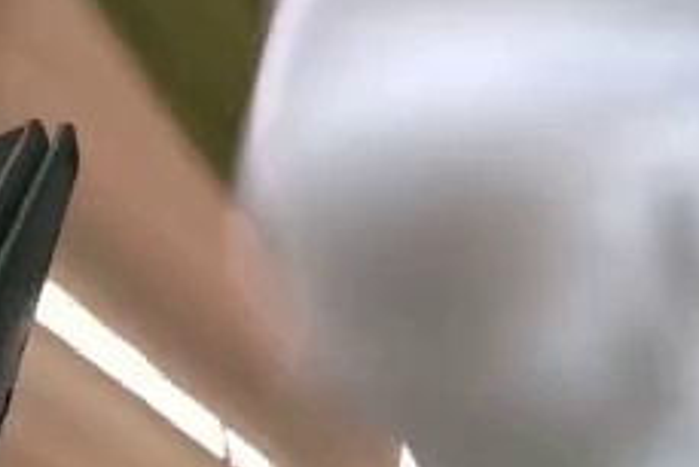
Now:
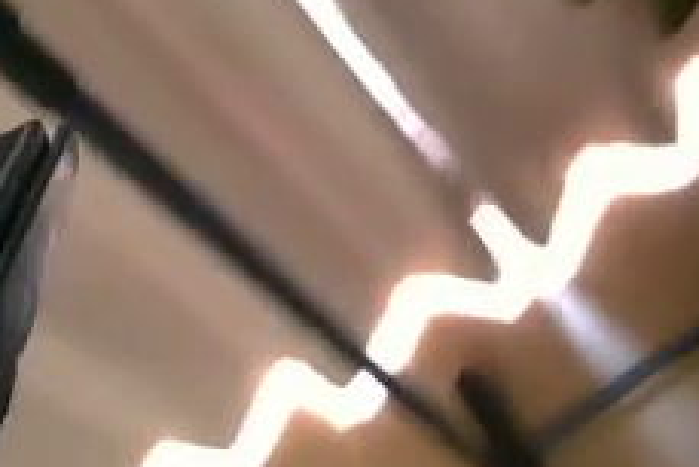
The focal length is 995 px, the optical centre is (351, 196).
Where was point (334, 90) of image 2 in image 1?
[163, 438]
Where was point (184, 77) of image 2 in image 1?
[18, 452]
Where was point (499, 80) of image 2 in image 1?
[316, 396]
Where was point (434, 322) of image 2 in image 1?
out of view
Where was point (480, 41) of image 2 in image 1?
[292, 366]
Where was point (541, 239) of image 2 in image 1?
out of view
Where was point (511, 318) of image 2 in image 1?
out of view
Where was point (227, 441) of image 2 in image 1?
out of view
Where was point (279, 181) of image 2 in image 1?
out of view
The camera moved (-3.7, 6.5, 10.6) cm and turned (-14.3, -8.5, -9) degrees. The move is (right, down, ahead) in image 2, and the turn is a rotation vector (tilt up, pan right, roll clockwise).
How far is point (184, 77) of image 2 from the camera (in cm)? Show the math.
Same point in image 1: (18, 452)
Lens distortion: small
With the camera's turn undone = (18, 452) rotated by (14.3, 8.5, 9) degrees = (167, 154)
Disparity in y = 154 − 77 = 77 px
Pixels from centre = 154 − 196 = -42 px
Depth = (focal length × move down − pixels from centre × move ahead) ÷ disparity = (995 × 6.5 − (-42) × 10.6) ÷ 77 = (6467.5 − (-445.2)) ÷ 77 = 6912.7 ÷ 77 = 89.8 cm
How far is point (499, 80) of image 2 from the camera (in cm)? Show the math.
Same point in image 1: (316, 396)
Lens distortion: small
With the camera's turn undone = (316, 396) rotated by (14.3, 8.5, 9) degrees = (452, 150)
Disparity in y = 150 − 80 = 70 px
Pixels from centre = 150 − 196 = -46 px
Depth = (focal length × move down − pixels from centre × move ahead) ÷ disparity = (995 × 6.5 − (-46) × 10.6) ÷ 70 = (6467.5 − (-487.6)) ÷ 70 = 6955.1 ÷ 70 = 99.4 cm
